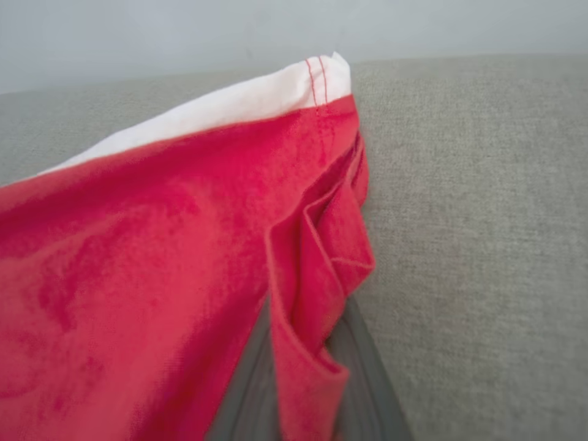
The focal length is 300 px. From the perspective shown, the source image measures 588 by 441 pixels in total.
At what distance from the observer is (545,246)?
0.272 feet

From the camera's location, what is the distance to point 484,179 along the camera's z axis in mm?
102

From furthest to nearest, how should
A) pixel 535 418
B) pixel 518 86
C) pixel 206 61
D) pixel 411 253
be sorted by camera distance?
pixel 206 61
pixel 518 86
pixel 411 253
pixel 535 418

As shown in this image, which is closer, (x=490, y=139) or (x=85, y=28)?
(x=490, y=139)

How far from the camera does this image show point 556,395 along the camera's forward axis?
6.2 cm

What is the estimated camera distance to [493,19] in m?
0.247

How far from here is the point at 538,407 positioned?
0.204 ft

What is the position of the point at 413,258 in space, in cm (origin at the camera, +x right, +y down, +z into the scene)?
(3.9, 1.2, 9.3)

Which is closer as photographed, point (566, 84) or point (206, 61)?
point (566, 84)

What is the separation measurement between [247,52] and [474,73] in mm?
270

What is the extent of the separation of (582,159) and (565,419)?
0.280 ft

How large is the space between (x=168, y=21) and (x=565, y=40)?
37.9cm

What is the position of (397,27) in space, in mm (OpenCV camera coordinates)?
(95, -176, 277)

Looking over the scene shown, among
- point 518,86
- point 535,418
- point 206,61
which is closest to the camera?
point 535,418

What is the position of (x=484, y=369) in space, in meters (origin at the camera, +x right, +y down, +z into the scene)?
(0.050, 0.038, 0.070)

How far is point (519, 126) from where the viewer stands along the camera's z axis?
0.365 ft

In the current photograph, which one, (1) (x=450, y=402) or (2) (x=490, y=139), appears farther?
(2) (x=490, y=139)

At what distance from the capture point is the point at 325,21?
29.2 centimetres

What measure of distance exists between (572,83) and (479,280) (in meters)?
0.099

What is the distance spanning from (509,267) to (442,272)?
19 millimetres

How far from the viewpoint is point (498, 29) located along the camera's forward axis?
25.2 cm

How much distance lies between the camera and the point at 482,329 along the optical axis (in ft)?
0.248

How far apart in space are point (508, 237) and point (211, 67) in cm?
37.0
